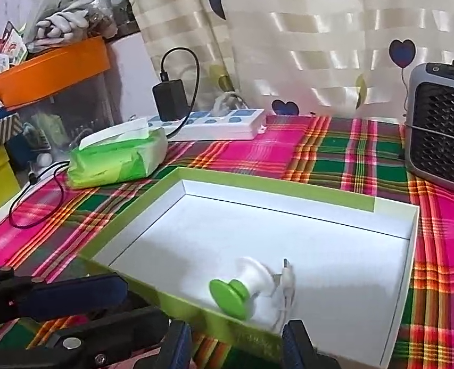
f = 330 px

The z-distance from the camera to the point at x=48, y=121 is 557 millimetres.
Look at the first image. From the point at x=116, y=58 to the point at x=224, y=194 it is 491 millimetres.
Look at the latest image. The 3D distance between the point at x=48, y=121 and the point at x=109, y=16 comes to 246 millimetres.
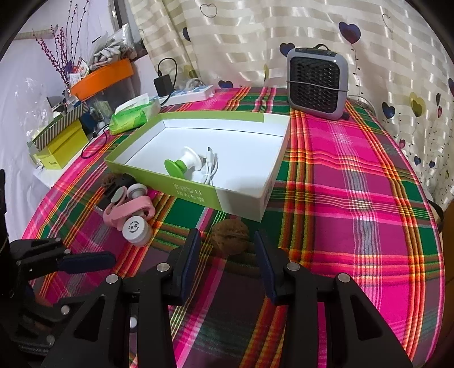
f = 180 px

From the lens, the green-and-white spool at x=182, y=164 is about 186 millimetres away.
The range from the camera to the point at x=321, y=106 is 252 millimetres.
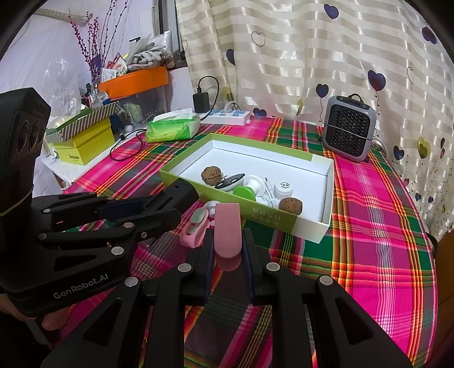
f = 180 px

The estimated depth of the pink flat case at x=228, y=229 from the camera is 111 millimetres.
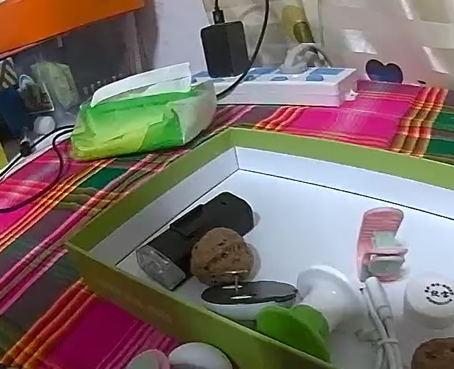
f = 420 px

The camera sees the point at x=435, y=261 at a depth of 193 millimetres.
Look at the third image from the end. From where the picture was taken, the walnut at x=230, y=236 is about 115 millimetres away.
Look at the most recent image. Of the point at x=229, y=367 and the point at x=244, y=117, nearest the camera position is the point at x=229, y=367.
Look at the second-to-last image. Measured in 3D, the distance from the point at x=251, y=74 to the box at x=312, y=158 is 354 millimetres.
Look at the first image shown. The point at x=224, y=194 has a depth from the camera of 332 millimetres.
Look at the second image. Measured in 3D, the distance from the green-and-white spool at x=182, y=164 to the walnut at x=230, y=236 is 106 millimetres.
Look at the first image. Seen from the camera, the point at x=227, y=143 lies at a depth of 482 millimetres.
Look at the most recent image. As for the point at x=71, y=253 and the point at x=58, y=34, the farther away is the point at x=58, y=34.
